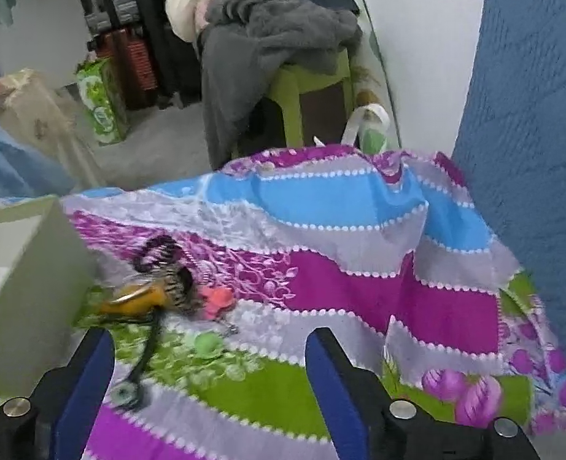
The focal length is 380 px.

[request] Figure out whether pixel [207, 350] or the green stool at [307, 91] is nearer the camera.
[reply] Pixel [207, 350]
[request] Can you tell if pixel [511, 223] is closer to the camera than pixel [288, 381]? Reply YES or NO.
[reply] NO
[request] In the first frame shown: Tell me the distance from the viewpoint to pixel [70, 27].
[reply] 1775 mm
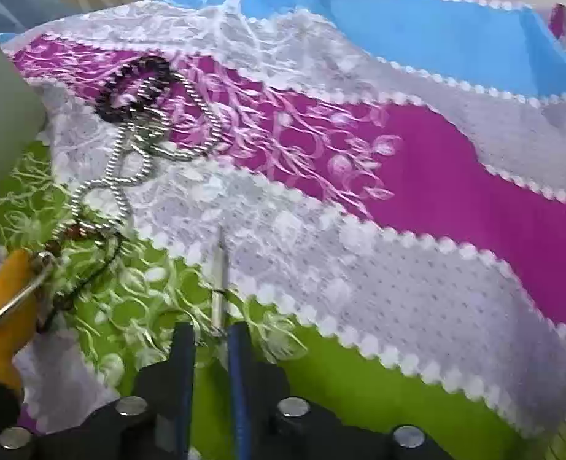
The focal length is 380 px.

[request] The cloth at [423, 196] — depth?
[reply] 154 mm
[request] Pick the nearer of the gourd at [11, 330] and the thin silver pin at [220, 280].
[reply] The gourd
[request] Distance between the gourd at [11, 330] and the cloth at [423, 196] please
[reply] 172 mm
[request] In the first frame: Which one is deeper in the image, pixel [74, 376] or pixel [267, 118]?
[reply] Pixel [267, 118]
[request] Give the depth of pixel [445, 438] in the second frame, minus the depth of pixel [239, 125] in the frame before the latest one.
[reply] -745 mm
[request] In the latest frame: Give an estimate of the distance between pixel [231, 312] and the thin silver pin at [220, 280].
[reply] 15 mm
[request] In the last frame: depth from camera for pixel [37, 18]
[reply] 434 mm
